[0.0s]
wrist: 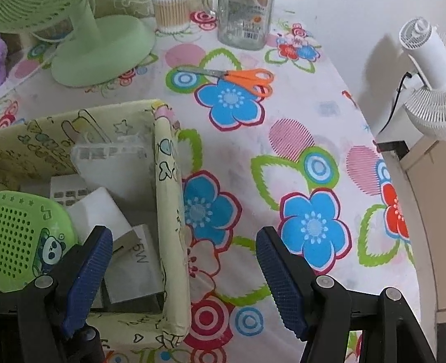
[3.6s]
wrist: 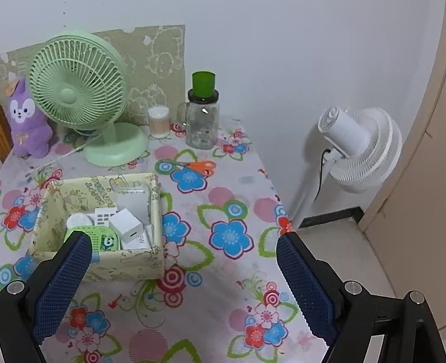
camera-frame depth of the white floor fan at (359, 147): 27.5 in
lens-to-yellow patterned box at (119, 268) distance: 13.0 in
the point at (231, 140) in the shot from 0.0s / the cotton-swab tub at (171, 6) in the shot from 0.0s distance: 9.1 in
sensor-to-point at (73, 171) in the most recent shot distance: 21.1 in
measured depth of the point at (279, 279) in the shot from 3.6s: 15.9 in
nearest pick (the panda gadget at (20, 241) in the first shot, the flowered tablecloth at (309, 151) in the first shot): the panda gadget
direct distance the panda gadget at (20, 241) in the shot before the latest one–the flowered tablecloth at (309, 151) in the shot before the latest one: 10.9 in
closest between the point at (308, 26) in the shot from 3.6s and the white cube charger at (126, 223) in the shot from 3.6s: the white cube charger at (126, 223) in the shot from 3.6s
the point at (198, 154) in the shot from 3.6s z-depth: 24.4 in
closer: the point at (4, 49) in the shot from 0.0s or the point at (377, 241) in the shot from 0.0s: the point at (377, 241) in the shot from 0.0s
